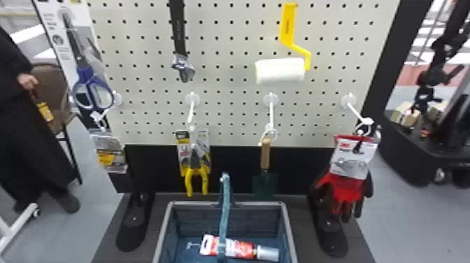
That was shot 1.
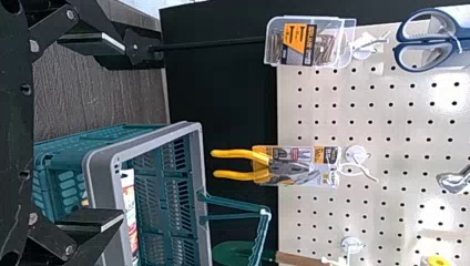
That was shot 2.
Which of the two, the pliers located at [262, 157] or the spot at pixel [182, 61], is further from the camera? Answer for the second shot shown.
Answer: the spot at pixel [182, 61]
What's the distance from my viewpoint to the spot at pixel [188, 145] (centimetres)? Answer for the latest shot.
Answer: 40.0 cm
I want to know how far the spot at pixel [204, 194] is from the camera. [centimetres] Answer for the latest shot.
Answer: 40.6 cm
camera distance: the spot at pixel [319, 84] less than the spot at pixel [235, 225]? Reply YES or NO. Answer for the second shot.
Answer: YES
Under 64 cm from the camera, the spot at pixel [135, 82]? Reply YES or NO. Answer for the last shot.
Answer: YES
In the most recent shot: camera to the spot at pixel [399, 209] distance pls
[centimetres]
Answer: 41.6 cm
